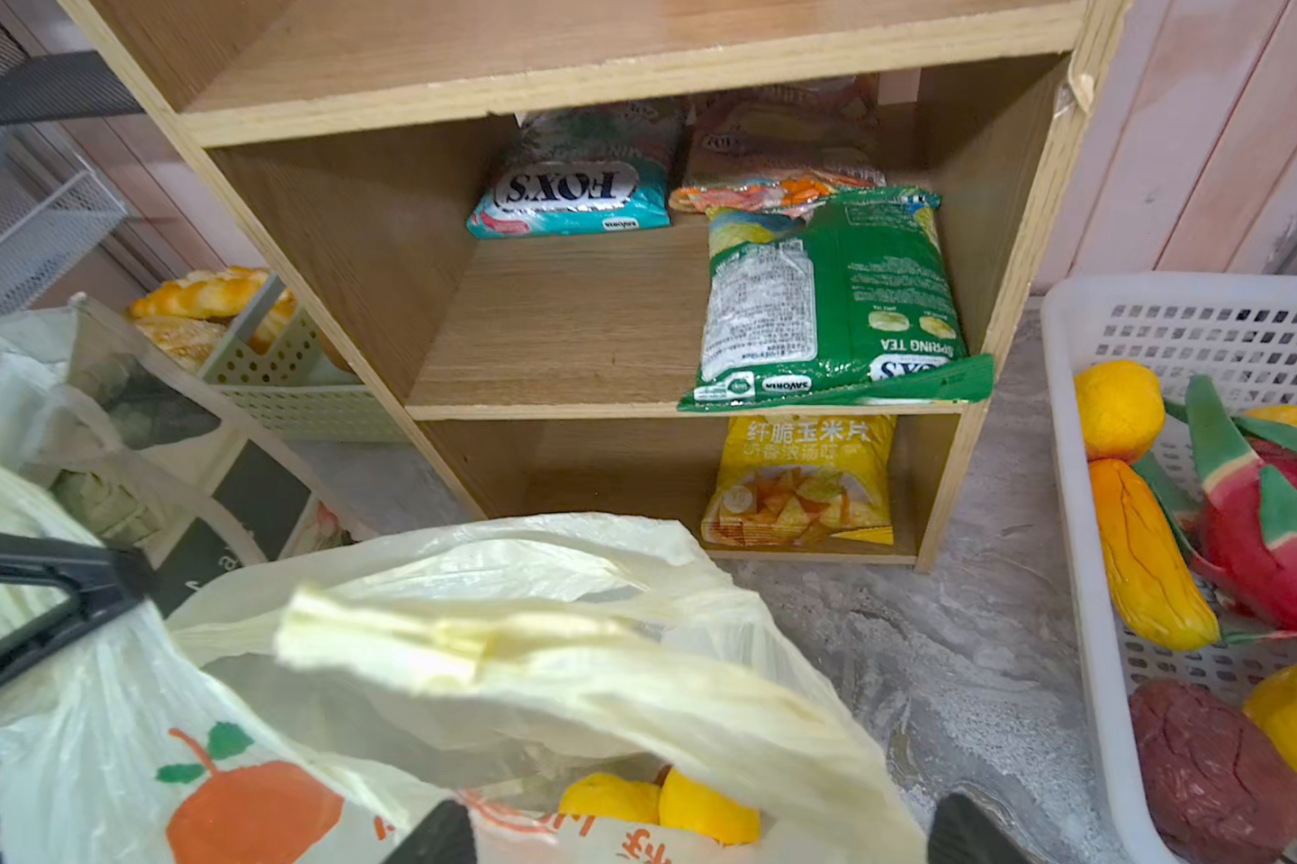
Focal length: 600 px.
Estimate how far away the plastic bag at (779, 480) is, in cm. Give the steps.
Actual size ~ 12.0 cm
Endpoints: (717, 480), (888, 481)
Size in pixels = sqrt((888 - 717)**2 + (481 - 480)**2) = 171 px
Depth = focal length * actual size / size in pixels = 600 * 12.0 / 171 = 42.1 cm
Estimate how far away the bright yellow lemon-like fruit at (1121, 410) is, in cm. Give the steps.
Actual size ~ 6.5 cm
Endpoints: (1113, 361), (1131, 462)
Size in pixels = sqrt((1131 - 1113)**2 + (462 - 361)**2) = 103 px
Depth = focal length * actual size / size in pixels = 600 * 6.5 / 103 = 37.9 cm
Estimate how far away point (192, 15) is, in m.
0.223
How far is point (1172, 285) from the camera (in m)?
0.393
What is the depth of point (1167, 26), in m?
0.410
